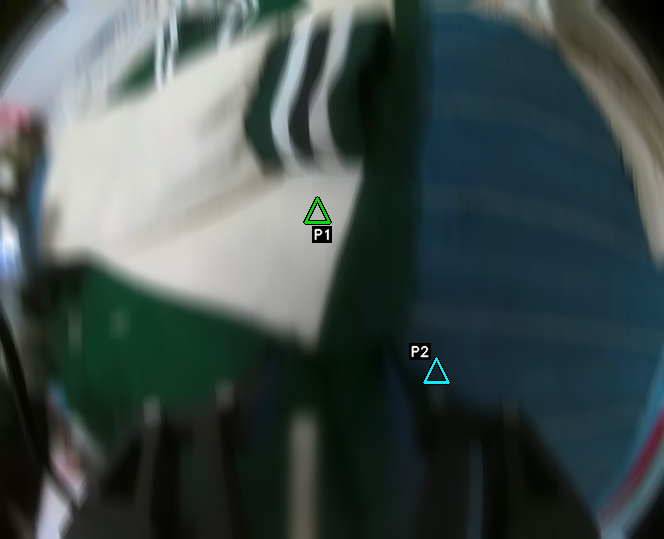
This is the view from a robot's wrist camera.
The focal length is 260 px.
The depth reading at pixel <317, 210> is 115 millimeters.
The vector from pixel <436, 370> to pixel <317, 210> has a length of 92 millimeters.
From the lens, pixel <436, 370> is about 105 millimeters away.
